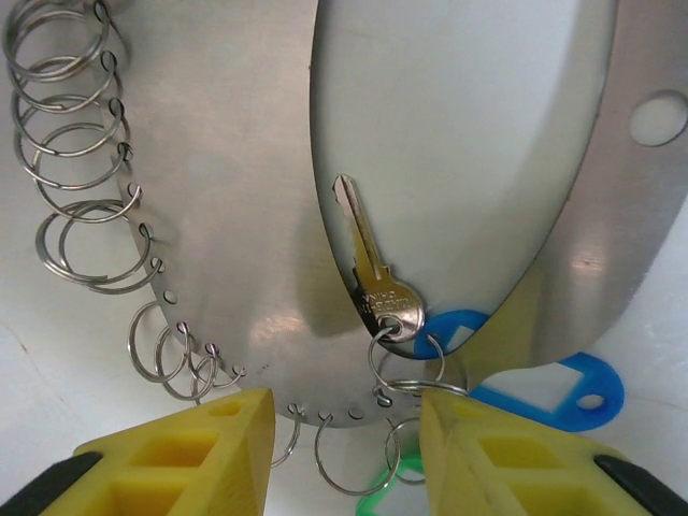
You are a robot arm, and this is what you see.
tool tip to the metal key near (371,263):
3.3 centimetres
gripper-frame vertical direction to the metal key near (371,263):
up
